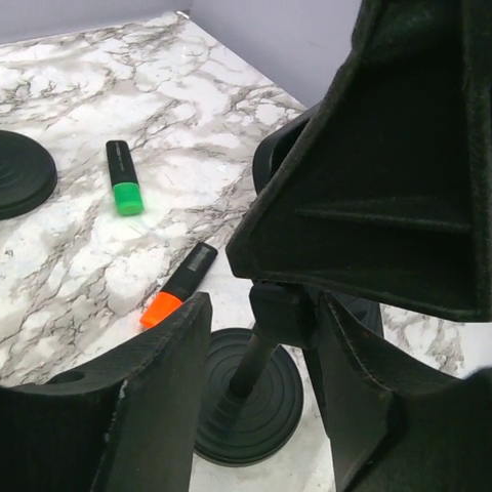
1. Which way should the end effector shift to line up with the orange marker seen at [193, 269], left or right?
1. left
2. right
1
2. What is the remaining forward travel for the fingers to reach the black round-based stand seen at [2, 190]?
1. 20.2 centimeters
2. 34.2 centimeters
1
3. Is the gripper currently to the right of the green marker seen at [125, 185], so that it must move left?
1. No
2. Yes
2
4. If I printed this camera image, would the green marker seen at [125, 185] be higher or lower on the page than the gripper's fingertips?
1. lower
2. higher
2
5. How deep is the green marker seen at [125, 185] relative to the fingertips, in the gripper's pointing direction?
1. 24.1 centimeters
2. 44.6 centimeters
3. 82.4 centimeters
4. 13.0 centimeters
1
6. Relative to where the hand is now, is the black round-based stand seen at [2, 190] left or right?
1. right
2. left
2
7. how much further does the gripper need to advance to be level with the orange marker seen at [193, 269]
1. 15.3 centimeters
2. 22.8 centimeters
1
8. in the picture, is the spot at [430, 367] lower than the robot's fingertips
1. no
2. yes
2
